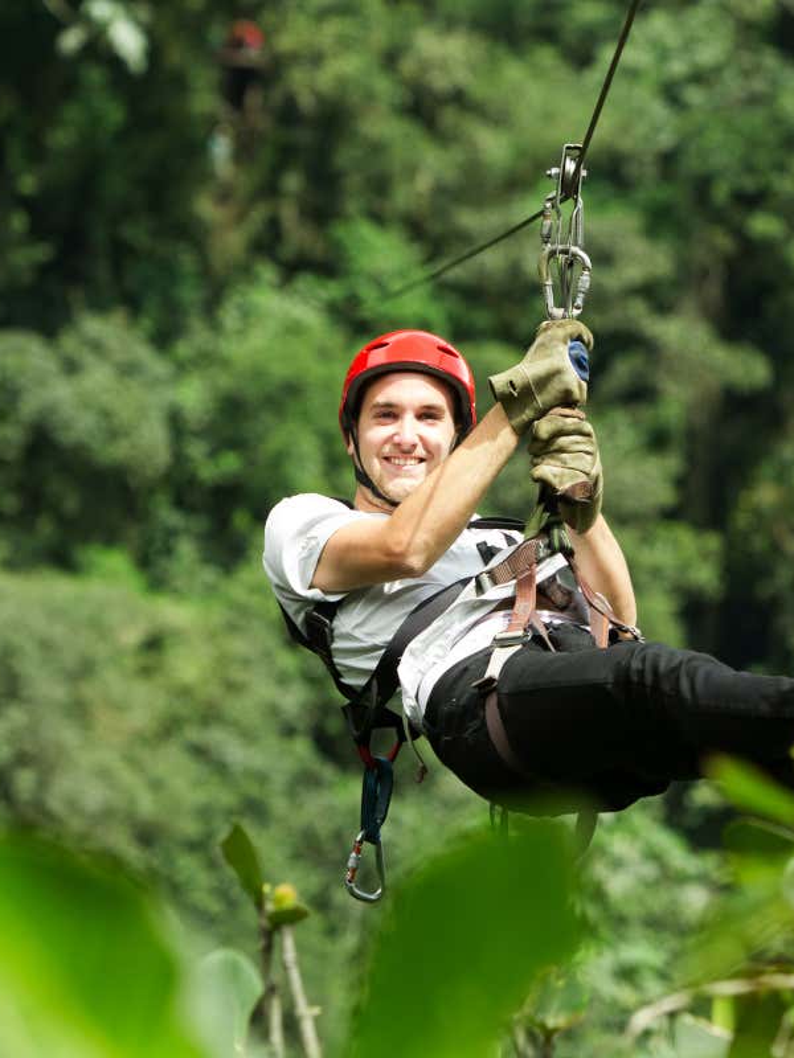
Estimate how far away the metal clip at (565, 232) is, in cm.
950.3
